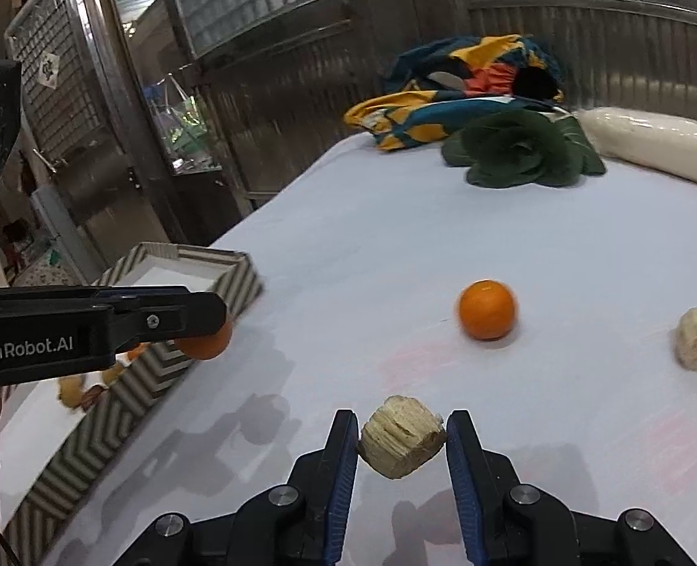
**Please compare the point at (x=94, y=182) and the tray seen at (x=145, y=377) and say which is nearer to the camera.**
tray seen at (x=145, y=377)

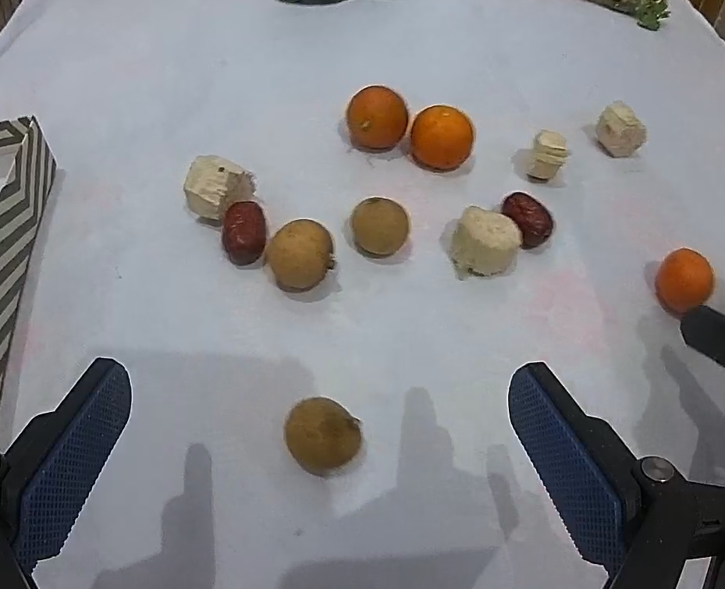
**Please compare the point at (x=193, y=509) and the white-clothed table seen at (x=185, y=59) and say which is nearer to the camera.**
point at (x=193, y=509)

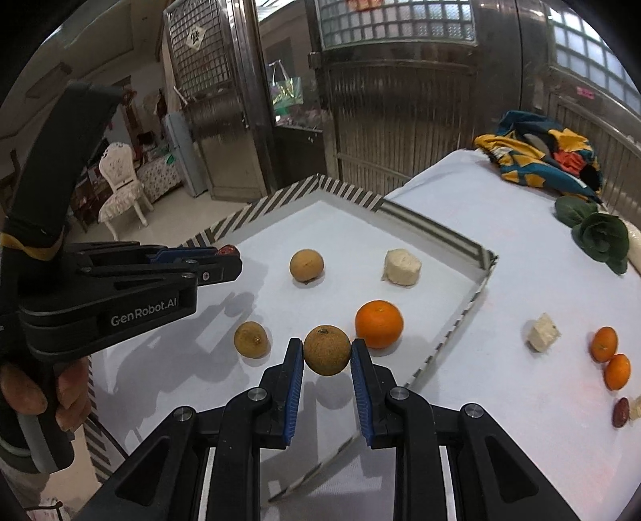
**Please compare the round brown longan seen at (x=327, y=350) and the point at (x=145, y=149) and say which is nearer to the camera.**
round brown longan seen at (x=327, y=350)

